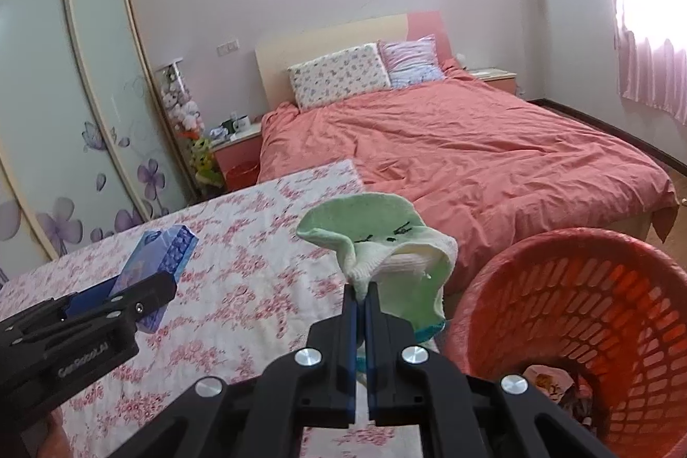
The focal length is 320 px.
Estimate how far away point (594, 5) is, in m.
1.61
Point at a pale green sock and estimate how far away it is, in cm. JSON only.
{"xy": [378, 242], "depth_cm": 14.6}
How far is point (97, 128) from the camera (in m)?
1.33
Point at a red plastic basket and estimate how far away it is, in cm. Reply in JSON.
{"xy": [622, 294], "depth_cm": 27.8}
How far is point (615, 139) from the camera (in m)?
0.94
